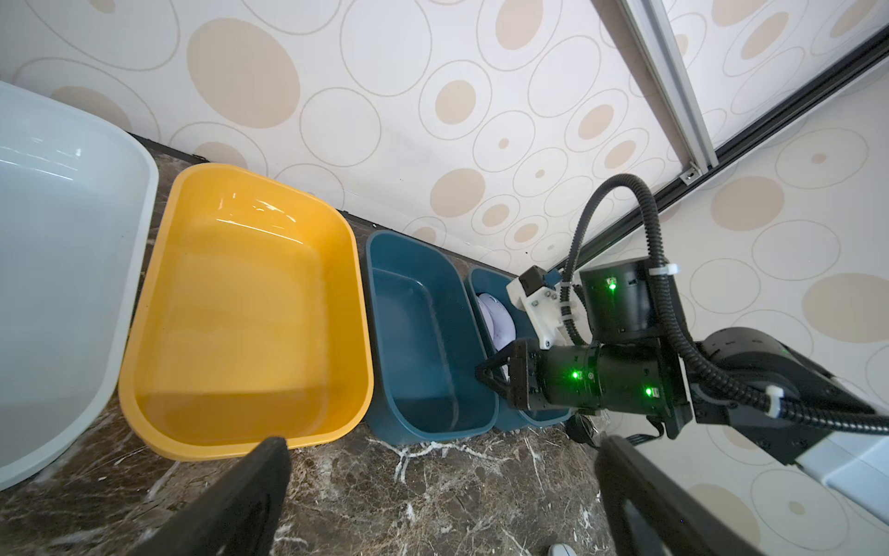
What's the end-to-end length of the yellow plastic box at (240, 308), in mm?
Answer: I'd guess 249 millimetres.
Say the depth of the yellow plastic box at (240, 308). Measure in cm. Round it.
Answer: The depth is 30 centimetres.
